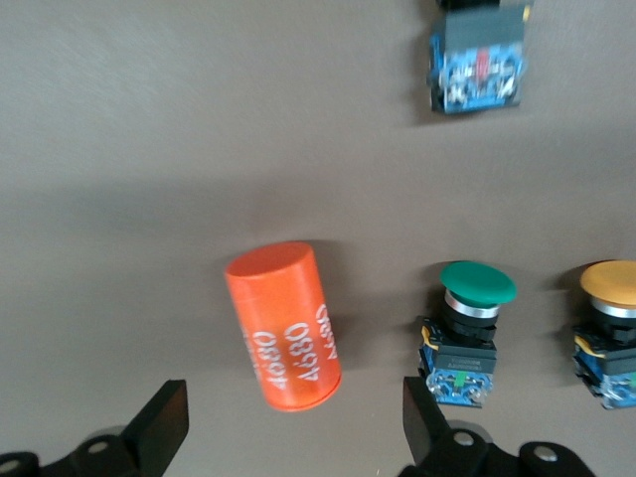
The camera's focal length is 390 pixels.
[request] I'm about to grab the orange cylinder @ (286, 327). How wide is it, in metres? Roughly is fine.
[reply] ~0.05 metres.
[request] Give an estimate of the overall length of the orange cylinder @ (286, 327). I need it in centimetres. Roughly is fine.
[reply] ~9 centimetres.
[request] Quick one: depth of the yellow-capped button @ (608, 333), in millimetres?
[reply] ~206 millimetres.
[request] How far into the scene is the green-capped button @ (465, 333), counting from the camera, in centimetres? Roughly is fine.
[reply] ~20 centimetres.
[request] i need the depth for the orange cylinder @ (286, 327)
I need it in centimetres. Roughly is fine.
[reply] ~19 centimetres.
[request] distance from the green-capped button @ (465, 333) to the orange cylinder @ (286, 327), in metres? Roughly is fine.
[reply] ~0.09 metres.
